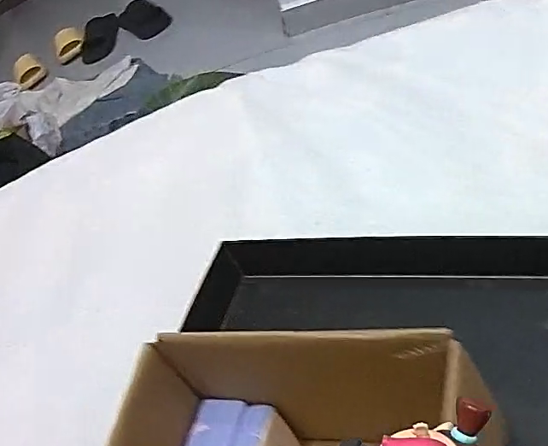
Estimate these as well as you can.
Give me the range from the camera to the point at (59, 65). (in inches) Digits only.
80.6
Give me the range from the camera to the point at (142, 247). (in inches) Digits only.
20.7
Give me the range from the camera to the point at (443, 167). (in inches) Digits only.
17.9
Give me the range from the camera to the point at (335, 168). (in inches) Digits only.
19.7
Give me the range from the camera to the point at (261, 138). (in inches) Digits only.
22.1
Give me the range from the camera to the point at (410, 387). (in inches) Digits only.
10.7
